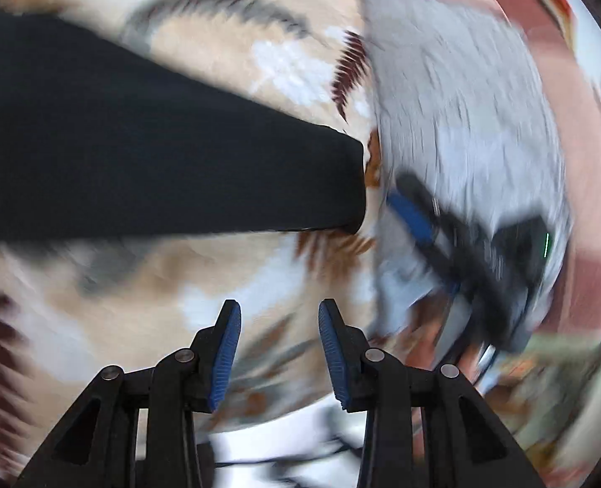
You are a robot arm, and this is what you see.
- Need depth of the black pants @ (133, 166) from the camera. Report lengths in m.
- 0.113 metres
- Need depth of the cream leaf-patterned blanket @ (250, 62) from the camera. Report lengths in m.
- 0.174 metres
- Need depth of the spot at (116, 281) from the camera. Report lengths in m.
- 0.110 metres
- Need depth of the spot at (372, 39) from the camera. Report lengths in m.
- 0.324 metres
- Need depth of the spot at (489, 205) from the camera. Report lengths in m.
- 0.269 metres
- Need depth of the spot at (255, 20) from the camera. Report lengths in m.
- 0.173 metres
